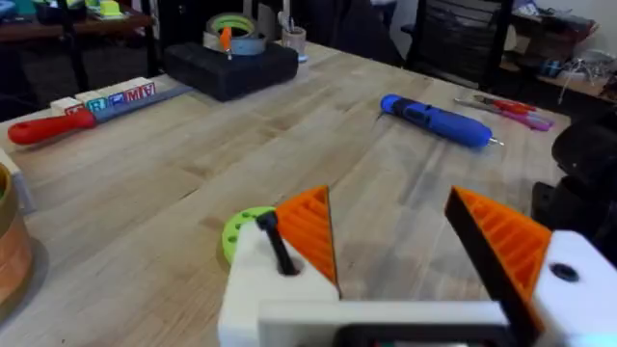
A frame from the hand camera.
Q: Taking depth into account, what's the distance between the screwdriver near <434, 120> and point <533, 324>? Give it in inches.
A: 22.8
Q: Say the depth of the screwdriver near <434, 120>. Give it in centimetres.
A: 63.3
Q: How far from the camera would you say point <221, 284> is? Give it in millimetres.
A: 329
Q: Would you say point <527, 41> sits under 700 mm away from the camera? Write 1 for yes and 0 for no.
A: 0
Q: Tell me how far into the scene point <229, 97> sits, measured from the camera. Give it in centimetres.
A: 64.9
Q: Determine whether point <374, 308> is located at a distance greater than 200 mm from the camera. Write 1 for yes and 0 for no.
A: 0
